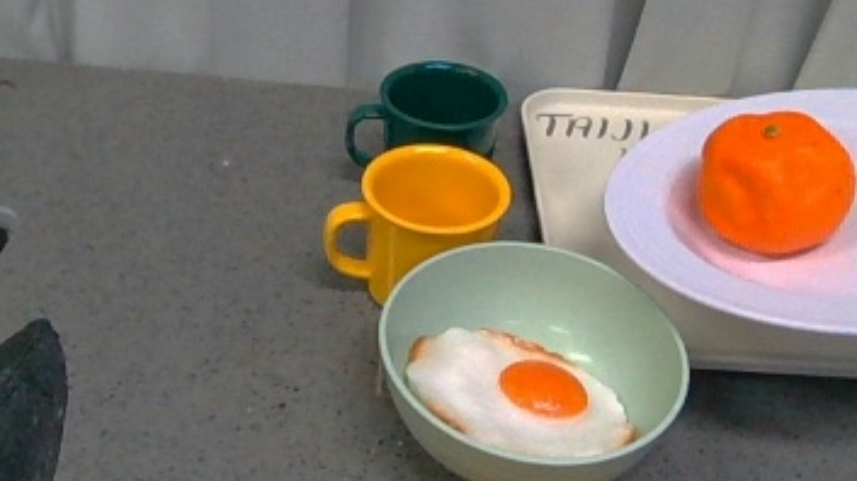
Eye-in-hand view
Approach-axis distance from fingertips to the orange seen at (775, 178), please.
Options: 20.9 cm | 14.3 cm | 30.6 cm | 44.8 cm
30.6 cm
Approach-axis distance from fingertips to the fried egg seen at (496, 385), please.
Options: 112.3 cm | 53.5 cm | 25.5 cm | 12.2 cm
25.5 cm
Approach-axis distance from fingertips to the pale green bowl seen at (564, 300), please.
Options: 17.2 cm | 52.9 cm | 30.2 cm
30.2 cm
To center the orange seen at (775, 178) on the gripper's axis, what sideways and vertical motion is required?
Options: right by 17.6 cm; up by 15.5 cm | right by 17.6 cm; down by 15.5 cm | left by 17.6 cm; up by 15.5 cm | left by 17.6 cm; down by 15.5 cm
right by 17.6 cm; down by 15.5 cm
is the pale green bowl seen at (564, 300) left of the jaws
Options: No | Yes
No
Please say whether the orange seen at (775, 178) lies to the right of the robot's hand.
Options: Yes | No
Yes
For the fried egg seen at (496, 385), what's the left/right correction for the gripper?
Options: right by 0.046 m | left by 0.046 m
right by 0.046 m
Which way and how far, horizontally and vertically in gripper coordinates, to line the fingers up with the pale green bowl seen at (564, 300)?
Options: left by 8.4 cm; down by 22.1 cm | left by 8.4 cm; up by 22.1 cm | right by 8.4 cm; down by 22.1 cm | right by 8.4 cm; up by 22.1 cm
right by 8.4 cm; down by 22.1 cm
